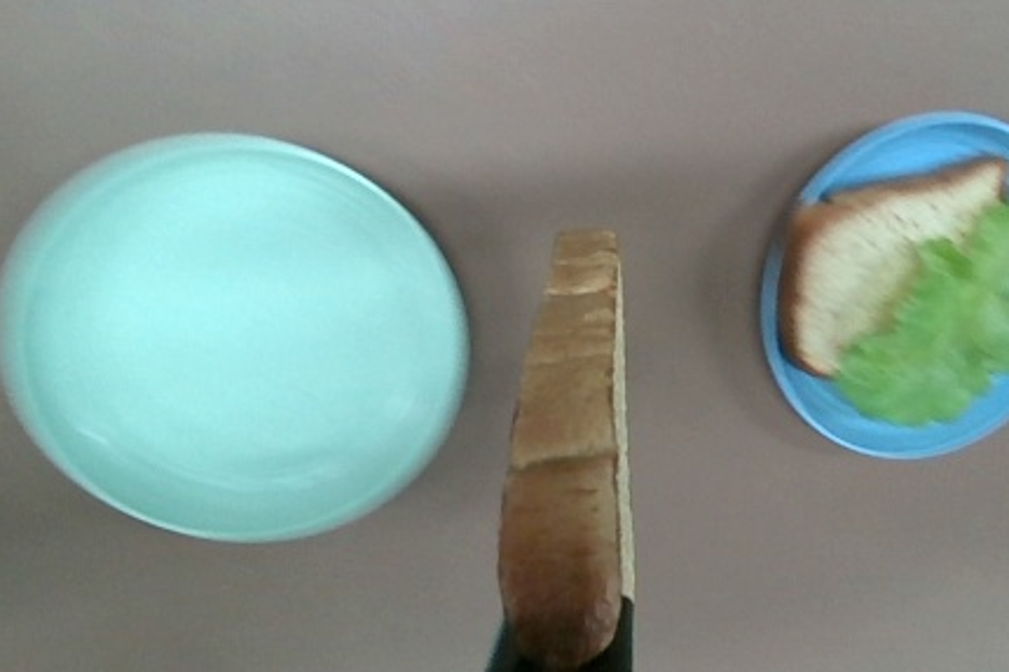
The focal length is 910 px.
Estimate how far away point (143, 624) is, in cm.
47.8
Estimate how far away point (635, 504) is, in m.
0.528
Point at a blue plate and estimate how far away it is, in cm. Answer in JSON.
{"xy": [232, 336], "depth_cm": 44.2}
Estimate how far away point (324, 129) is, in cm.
42.8
